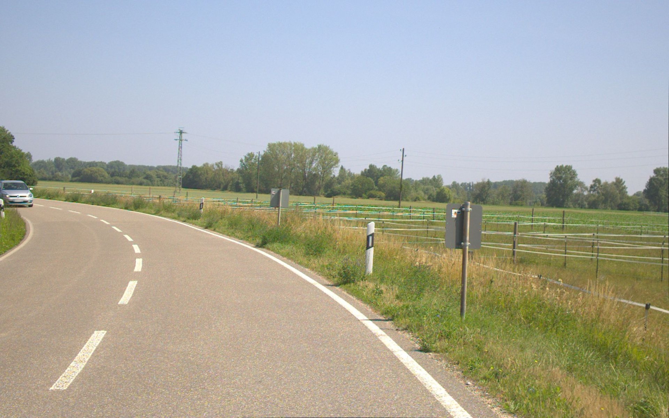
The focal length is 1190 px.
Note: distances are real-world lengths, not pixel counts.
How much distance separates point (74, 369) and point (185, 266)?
12600mm

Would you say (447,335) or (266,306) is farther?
(266,306)

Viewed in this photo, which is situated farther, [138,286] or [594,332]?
[138,286]

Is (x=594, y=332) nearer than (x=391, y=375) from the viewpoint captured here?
No

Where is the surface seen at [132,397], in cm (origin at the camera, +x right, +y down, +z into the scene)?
(-144, 138, 862)

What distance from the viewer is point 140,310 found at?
48.1 ft

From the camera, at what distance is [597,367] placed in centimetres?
1058

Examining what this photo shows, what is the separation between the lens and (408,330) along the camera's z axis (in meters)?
12.7

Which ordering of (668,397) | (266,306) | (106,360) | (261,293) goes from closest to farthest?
(668,397) < (106,360) < (266,306) < (261,293)

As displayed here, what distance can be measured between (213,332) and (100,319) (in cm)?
182

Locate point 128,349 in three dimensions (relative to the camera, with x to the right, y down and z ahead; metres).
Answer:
(-1.91, 1.35, 11.19)

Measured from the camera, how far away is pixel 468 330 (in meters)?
12.2

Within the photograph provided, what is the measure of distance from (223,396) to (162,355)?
221 centimetres

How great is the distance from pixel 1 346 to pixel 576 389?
18.6 feet

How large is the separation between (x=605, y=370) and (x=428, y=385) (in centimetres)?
193

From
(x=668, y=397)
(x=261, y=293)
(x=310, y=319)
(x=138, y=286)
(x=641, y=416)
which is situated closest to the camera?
(x=641, y=416)

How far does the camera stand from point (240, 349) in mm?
11220

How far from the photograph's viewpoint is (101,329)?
12772 millimetres

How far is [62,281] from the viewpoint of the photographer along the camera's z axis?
1916 cm

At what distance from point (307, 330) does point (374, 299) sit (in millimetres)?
3351

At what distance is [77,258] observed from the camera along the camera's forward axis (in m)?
25.3

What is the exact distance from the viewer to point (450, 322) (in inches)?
492

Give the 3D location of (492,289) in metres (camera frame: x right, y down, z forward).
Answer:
(2.42, 1.26, 17.96)
